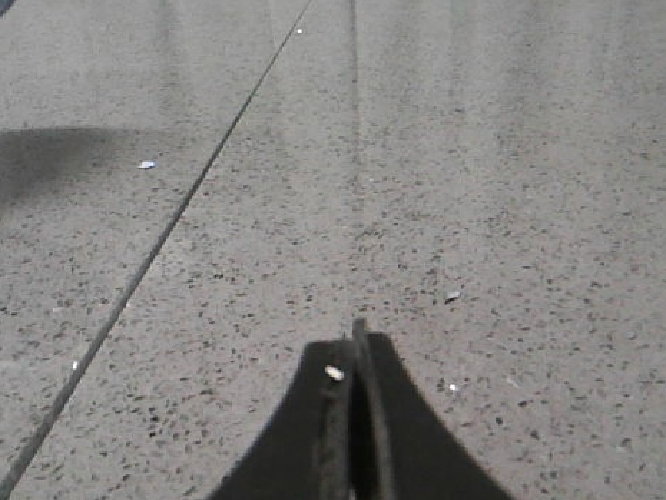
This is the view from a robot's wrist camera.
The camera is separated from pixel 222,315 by 24.7 centimeters.
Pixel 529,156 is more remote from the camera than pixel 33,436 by 13.0 centimeters.
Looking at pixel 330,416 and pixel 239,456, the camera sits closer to pixel 330,416.
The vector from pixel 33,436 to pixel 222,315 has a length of 6.9 centimeters.
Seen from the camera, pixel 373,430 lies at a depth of 8.6 centimeters.
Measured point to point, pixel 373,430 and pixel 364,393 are 0.9 centimeters apart.
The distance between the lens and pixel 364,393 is 9.5 centimeters.
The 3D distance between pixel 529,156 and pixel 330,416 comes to 27.3 centimeters.
